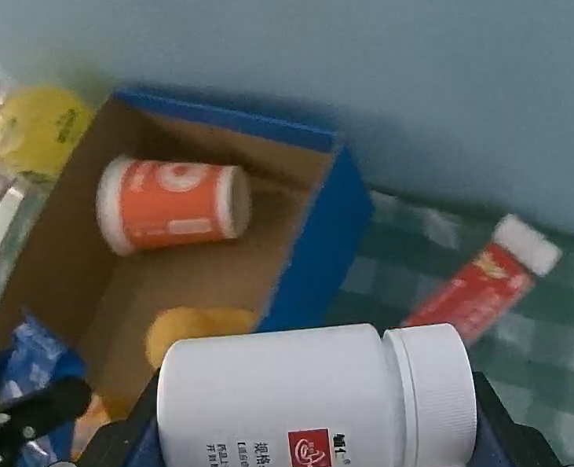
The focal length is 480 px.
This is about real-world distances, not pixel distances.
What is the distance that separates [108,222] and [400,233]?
22.3 centimetres

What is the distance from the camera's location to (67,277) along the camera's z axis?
1.220ft

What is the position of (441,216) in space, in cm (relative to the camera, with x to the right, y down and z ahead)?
(11.7, -1.4, 35.3)

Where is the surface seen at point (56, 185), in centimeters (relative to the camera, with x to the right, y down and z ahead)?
(-17.7, -3.9, 33.8)

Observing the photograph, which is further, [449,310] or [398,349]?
[449,310]

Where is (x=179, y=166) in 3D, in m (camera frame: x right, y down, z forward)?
(-0.083, -0.052, 0.362)

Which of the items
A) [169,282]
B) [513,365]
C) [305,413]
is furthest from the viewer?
[169,282]

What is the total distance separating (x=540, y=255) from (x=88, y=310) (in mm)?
372

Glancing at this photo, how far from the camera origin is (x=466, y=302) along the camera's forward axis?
0.308m

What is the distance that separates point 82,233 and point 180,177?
0.099m

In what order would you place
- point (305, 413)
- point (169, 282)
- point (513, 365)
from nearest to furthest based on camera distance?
1. point (305, 413)
2. point (513, 365)
3. point (169, 282)

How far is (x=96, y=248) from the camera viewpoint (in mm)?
391

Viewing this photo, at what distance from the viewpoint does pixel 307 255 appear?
291mm

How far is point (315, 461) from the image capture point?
98mm

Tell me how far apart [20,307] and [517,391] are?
377 millimetres

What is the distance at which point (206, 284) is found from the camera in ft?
1.263

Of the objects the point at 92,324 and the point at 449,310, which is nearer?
the point at 449,310

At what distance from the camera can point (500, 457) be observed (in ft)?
0.263

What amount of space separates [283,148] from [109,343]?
0.738ft

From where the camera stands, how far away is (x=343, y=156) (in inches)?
11.56

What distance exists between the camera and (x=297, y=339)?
11.3 cm

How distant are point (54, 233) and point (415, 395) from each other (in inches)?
12.97
